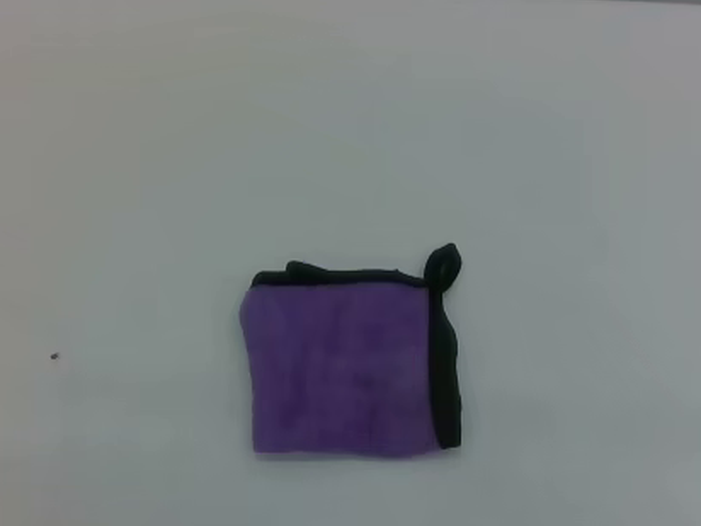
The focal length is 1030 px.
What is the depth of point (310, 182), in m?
0.65
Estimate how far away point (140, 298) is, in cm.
60.1
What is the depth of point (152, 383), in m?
0.57
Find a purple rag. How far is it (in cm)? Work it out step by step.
Location: (351, 349)
Edge pixels: (251, 370), (454, 348)
Size in pixels = √((454 - 251)² + (370 - 348)²) = 204 px
Real size ≈ 11.4 cm
Depth = focal length × real size / size in pixels = 1030 × 11.4 / 204 = 57.6 cm
